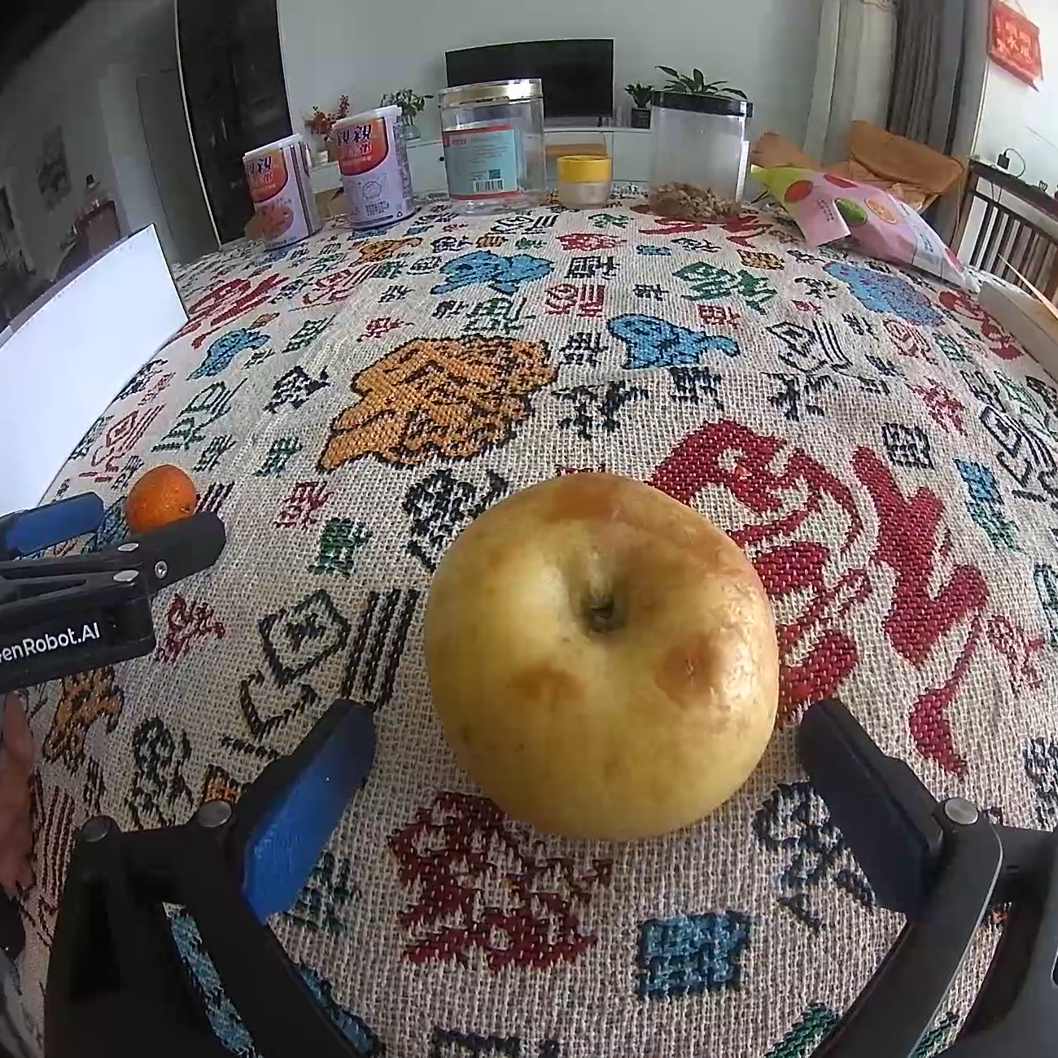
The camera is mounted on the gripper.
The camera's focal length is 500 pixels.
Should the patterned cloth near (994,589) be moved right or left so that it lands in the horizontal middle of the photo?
left
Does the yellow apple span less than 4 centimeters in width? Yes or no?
no
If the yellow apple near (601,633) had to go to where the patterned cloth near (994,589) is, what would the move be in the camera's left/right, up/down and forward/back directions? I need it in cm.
right 13.7, up 0.2, forward 4.5
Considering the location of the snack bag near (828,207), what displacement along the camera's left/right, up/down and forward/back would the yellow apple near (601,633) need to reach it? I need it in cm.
right 18.6, up 28.6, forward 20.1
